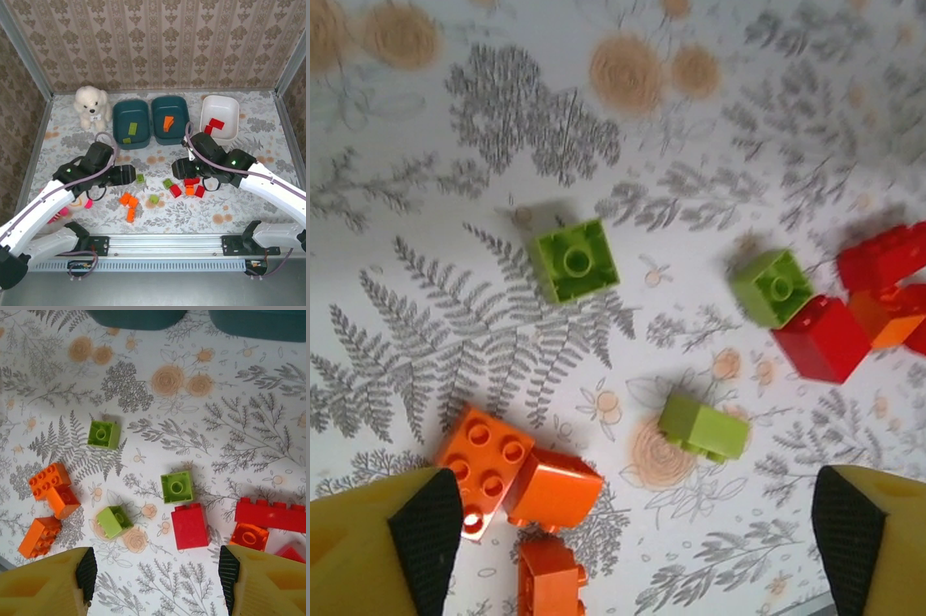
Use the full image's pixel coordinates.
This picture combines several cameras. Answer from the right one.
Fingertips to the tipped green brick seen at column 703, row 428, what's the distance? In meters, please. No need to be exact.
Around 0.15 m
